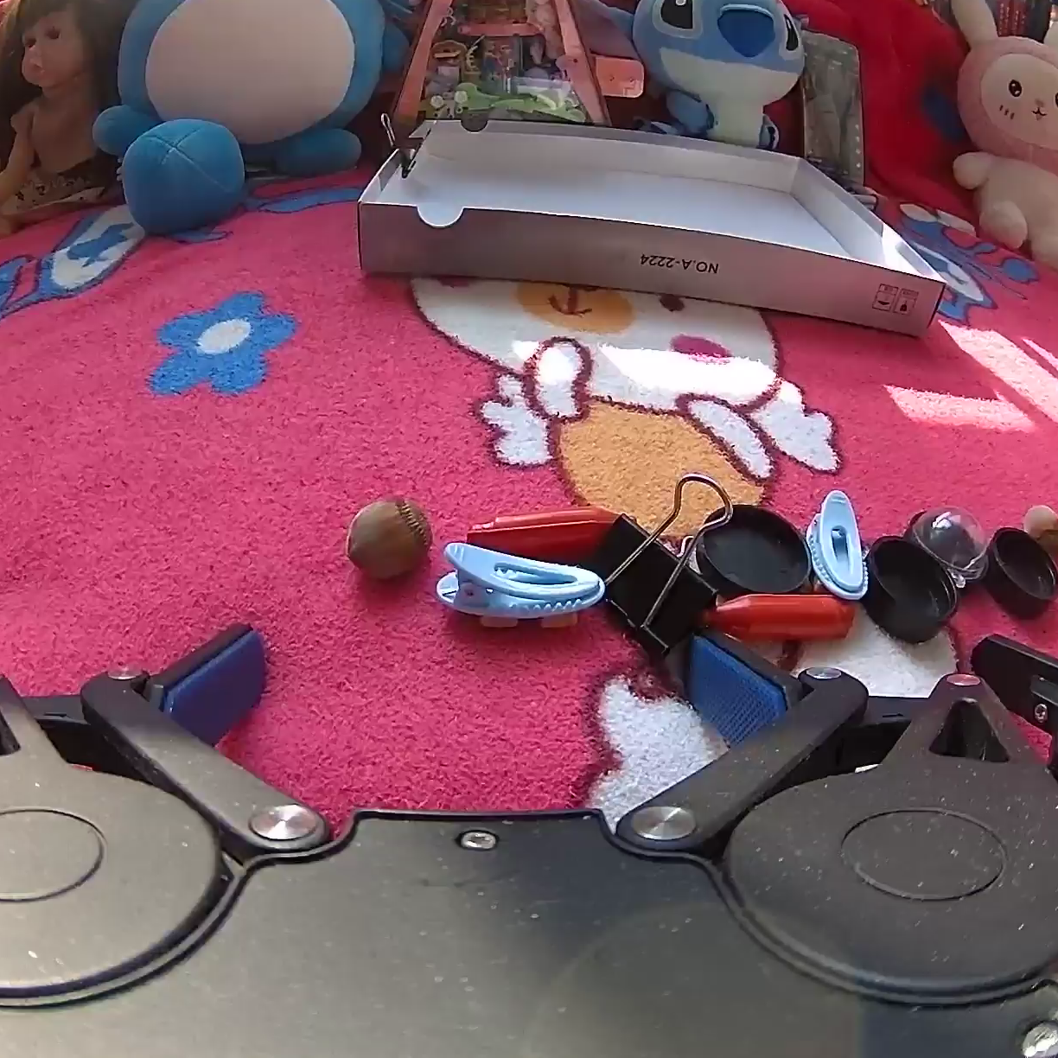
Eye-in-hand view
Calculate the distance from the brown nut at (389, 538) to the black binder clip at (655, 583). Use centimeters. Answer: 6.6
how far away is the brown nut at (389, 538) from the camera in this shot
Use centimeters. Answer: 15.8
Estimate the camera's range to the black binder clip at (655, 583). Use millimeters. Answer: 153
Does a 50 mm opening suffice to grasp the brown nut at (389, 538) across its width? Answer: Yes.
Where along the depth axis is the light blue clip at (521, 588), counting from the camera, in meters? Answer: 0.150
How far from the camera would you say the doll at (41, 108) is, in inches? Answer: 14.4
